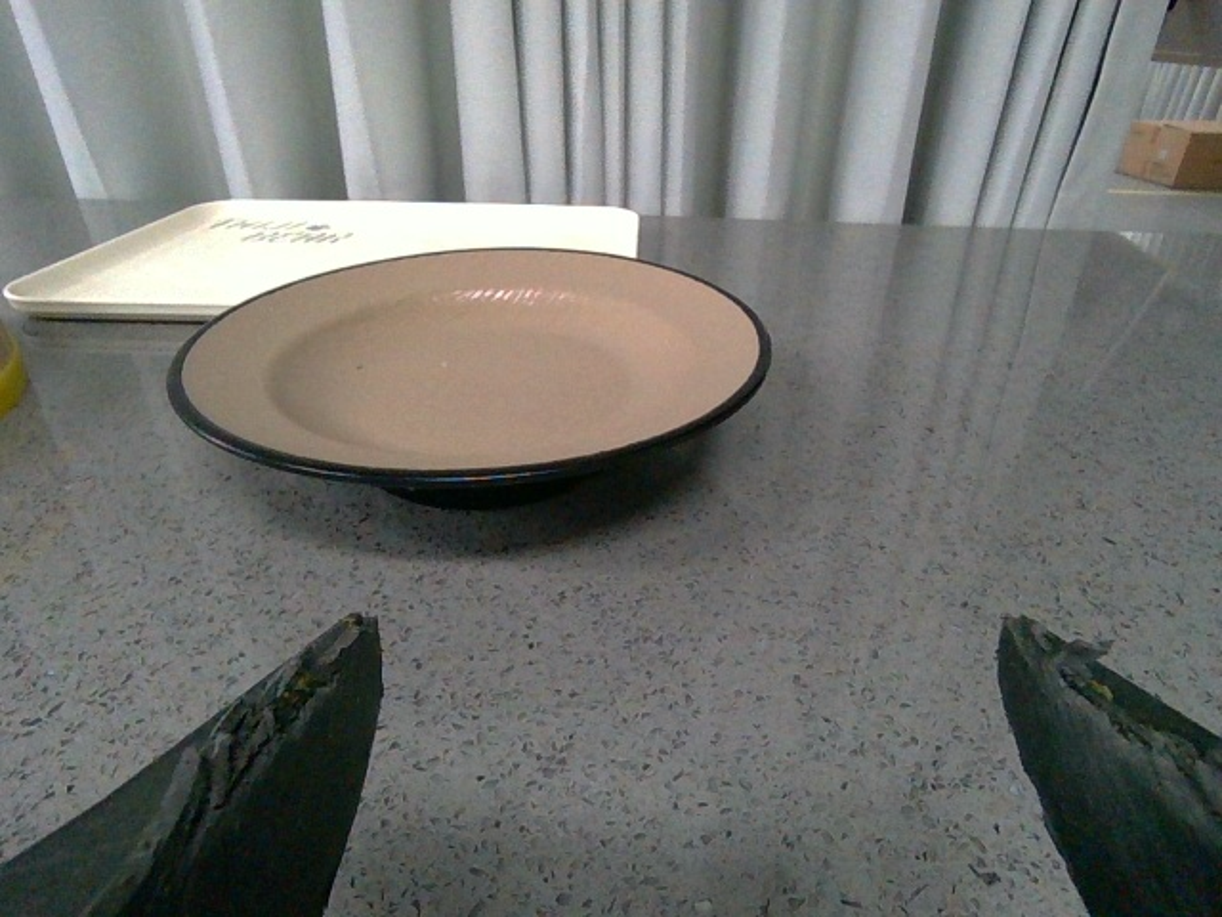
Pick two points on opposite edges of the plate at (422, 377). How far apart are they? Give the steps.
Actual size ≈ 21.0 cm
Opposite edges: (170, 375), (764, 375)
Size in the image = 764 - 170 = 594 px
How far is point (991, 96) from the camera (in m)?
0.62
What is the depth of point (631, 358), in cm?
34.0
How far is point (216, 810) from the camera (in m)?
0.07
